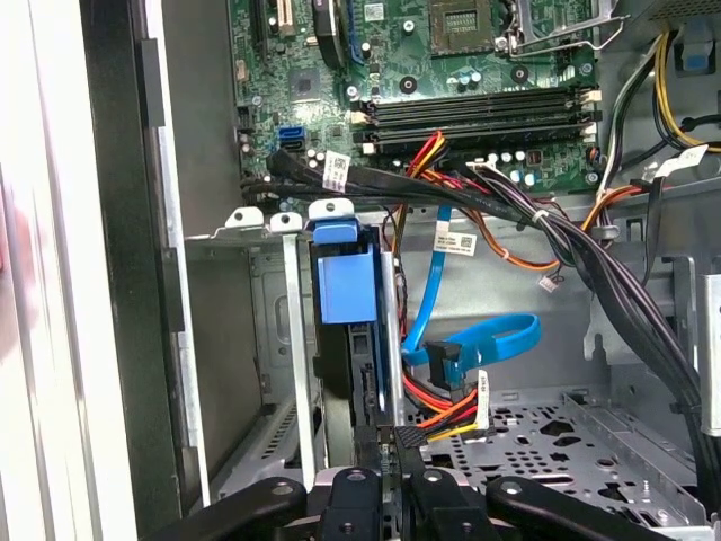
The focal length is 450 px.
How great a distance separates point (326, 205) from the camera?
171 mm

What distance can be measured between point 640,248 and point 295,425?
0.226 m

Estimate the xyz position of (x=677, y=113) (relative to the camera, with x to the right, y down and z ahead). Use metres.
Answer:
(0.218, -0.111, 0.302)

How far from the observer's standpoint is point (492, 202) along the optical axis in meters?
0.250

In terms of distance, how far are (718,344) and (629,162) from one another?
0.180 meters

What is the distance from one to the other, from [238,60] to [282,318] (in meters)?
0.184

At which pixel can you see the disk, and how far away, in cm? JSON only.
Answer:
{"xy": [340, 287], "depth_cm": 17.3}

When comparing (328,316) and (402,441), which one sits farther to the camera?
(328,316)

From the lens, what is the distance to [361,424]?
0.594 feet

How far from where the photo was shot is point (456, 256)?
325mm

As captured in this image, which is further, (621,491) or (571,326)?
(571,326)

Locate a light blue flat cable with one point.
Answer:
(479, 339)

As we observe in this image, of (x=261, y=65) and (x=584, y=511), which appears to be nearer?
(x=584, y=511)

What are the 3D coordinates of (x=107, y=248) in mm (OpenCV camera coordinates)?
(-90, -10, 160)

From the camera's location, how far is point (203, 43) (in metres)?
0.256

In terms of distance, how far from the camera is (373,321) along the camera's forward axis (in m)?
0.178

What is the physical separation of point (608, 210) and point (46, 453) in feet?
1.497

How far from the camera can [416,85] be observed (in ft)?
0.994

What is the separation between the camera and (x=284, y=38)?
30.6 centimetres
